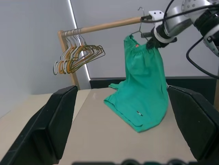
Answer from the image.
Say whether the surface at x=210, y=35 sits closer to the lens than the surface at x=46, y=159 does. Answer yes or no. -> no
Is it the teal-green shorts at pixel x=145, y=86 or the wooden rack rod at pixel x=102, y=26 that's farther from the camera? -> the wooden rack rod
I want to know how far the teal-green shorts at pixel x=145, y=86 is from the wooden rack rod at pixel x=102, y=26. Measure in mm. -> about 367 mm
Is it more than 300 mm from the camera to the surface at x=150, y=43? Answer yes or no. -> yes
The surface at x=94, y=113 — depth (mm)? -> about 515 mm
Please determine how far apart the surface at x=46, y=159 and the surface at x=150, y=43 are. Measure in mm. -> about 454 mm
